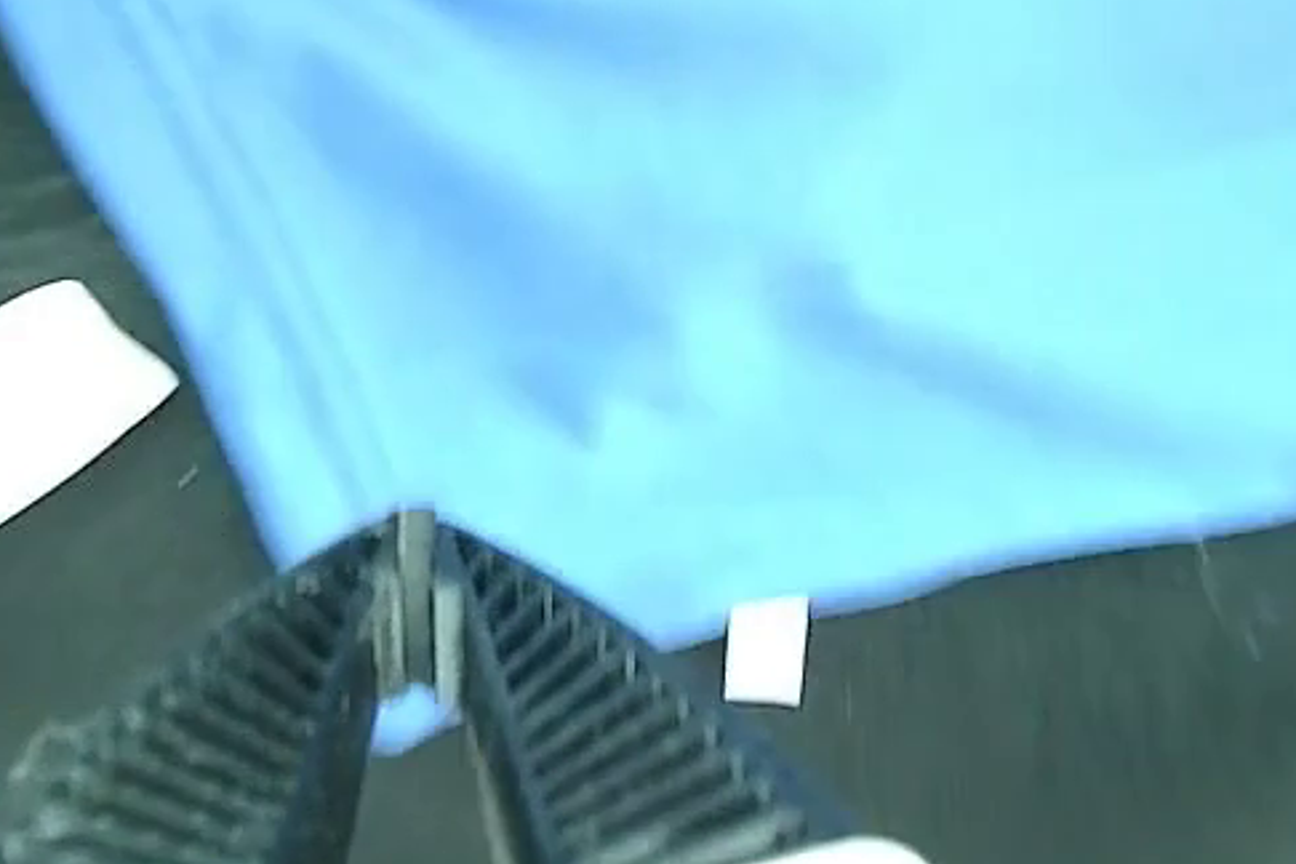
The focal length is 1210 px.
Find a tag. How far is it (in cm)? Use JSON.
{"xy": [769, 654], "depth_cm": 20.7}
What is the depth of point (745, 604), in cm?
20.5
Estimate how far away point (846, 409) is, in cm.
21.0
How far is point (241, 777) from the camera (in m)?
0.092
